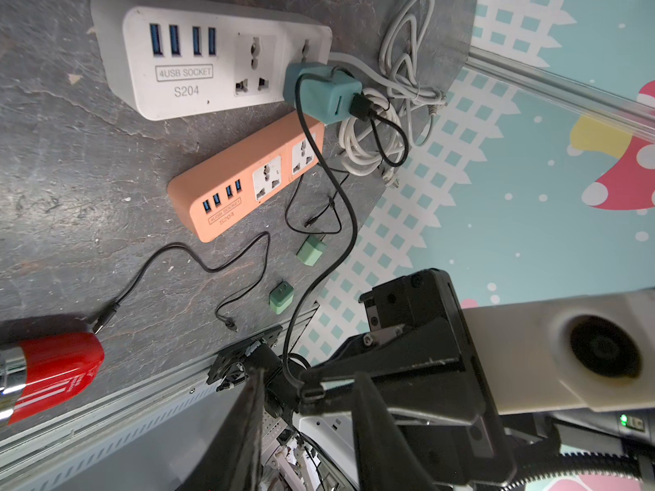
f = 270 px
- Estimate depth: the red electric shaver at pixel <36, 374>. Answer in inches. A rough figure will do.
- It's roughly 7 inches from the lens.
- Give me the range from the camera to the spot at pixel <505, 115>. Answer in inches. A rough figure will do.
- Its depth is about 27 inches.
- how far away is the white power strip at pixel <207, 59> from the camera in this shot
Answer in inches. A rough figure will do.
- Close to 6 inches.
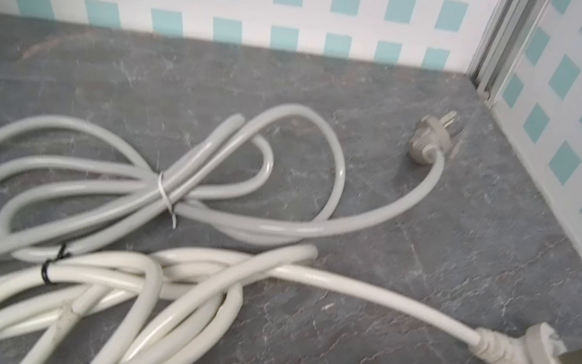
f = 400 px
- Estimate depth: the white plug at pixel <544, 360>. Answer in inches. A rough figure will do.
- It's roughly 7 inches from the lens.
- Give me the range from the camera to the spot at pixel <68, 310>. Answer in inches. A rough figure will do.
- Its depth is about 7 inches.
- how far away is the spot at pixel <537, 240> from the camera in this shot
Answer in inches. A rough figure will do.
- Close to 11 inches.
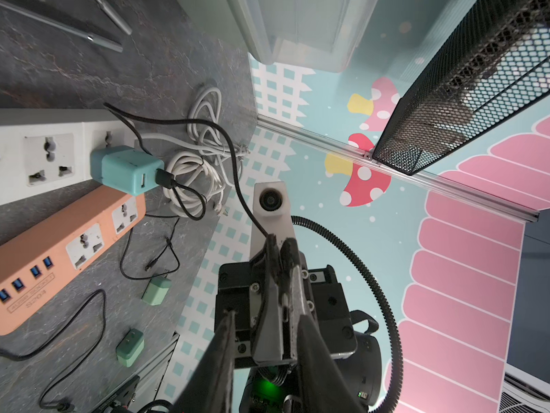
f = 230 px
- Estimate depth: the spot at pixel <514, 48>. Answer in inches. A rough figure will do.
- It's roughly 8 inches from the lens.
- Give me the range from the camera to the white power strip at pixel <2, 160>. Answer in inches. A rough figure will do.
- Its depth is about 5 inches.
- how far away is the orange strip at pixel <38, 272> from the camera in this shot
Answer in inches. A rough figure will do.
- Close to 7 inches.
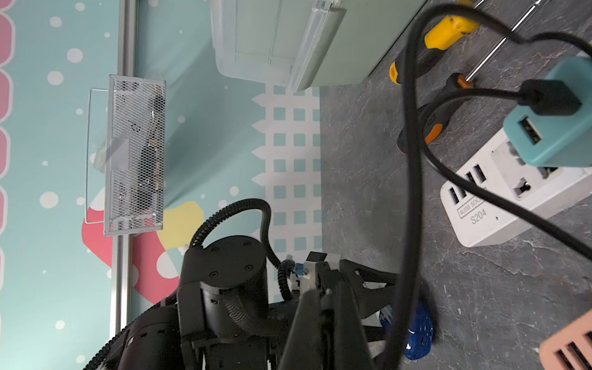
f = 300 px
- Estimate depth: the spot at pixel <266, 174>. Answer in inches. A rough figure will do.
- It's roughly 29 inches from the lens.
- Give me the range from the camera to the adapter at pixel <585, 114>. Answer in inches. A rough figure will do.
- Its depth is about 4 inches.
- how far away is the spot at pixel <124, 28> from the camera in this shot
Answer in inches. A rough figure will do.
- Close to 25 inches.
